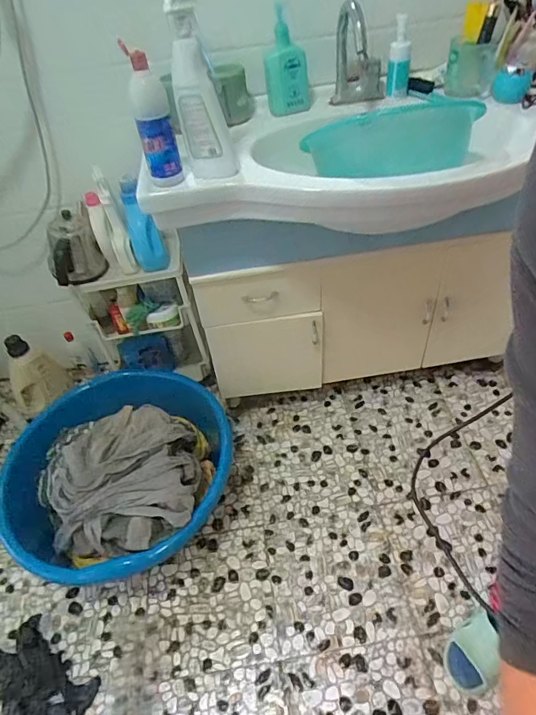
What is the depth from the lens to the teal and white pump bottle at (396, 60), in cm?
95.7
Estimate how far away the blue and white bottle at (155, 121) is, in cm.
74.8
